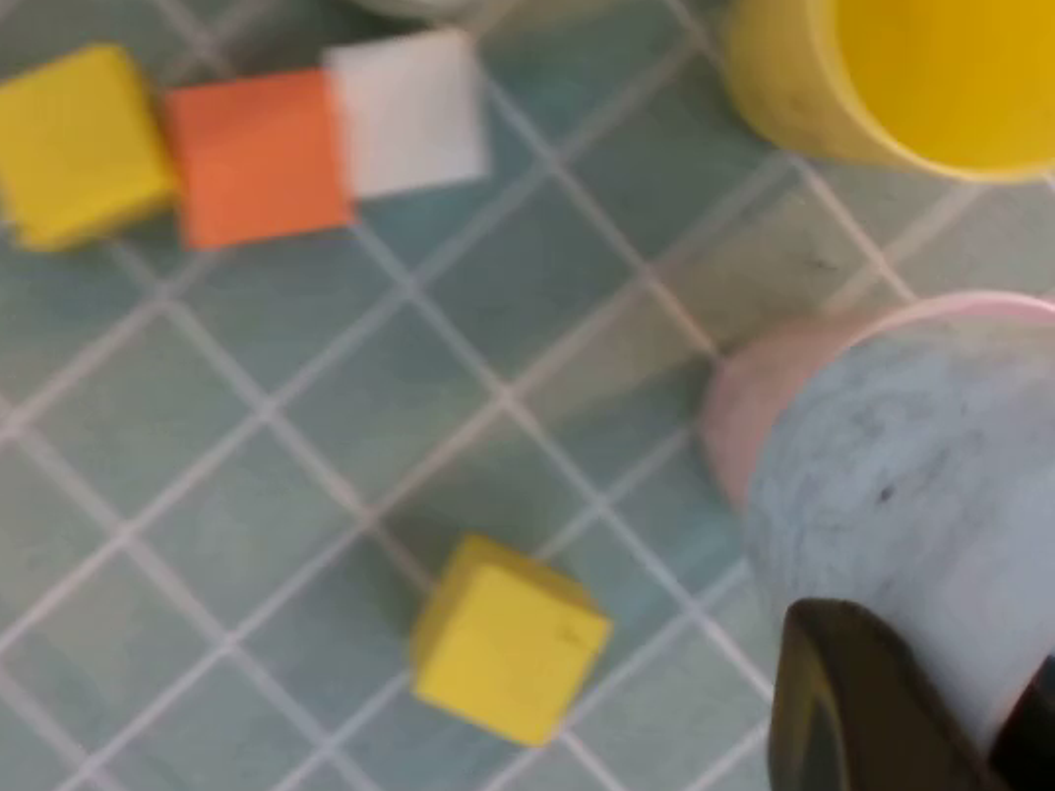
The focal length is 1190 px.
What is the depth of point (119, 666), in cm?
31.3
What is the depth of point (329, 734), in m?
0.318
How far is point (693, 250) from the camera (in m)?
0.316
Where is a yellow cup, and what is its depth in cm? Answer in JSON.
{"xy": [890, 34], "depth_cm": 30.8}
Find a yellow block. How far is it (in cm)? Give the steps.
Location: (510, 634)
Opposite edges: (429, 604), (579, 682)
Size in the image = √((579 - 429)² + (682 - 604)²) = 169 px
Real size ≈ 4.2 cm
Distance = focal length × real size / size in the image = 1190 × 4.2 / 169 = 29.6 cm
